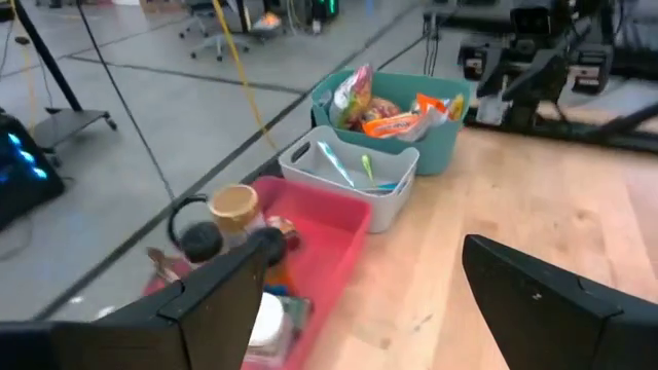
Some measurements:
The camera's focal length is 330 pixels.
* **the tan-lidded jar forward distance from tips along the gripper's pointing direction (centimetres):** 27.1
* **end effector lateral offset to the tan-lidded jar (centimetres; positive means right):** -12.8
